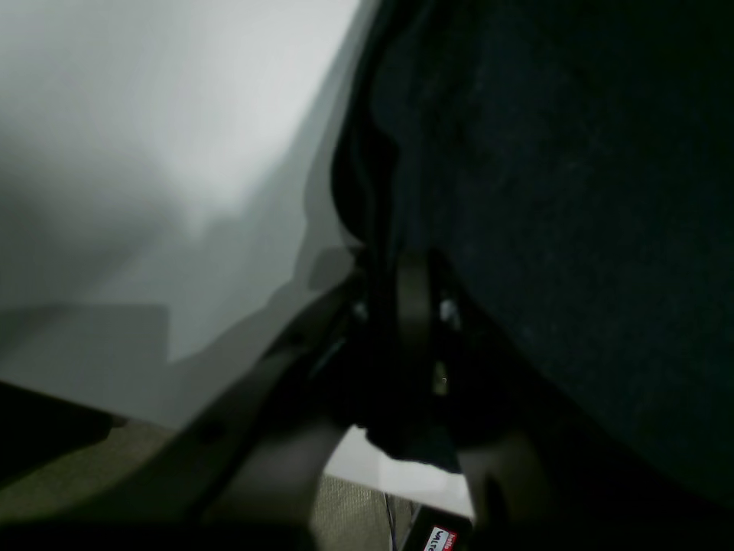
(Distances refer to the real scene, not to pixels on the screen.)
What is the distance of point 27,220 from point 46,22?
5.8 cm

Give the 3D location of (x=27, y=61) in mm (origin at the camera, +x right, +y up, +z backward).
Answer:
(-100, 63, -128)

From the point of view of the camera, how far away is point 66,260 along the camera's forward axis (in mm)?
131

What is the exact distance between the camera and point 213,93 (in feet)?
0.418

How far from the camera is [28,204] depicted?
131 millimetres

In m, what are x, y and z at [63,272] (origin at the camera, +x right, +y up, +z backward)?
(-0.092, 0.001, -0.132)

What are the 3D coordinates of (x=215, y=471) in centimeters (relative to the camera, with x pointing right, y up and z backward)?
(-2.0, -2.6, -5.6)

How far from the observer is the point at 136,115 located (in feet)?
0.422

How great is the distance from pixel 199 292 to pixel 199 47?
0.073m

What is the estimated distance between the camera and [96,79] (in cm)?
12.8

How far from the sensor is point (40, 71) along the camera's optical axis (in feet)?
0.421

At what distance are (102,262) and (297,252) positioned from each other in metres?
0.059

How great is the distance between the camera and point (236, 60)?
12.7 centimetres

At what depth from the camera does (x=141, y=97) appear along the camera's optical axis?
0.420ft

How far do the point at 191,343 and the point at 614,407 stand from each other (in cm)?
14.0

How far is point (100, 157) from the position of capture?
0.129 metres

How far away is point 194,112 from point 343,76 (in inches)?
1.80

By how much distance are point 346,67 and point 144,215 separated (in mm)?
75
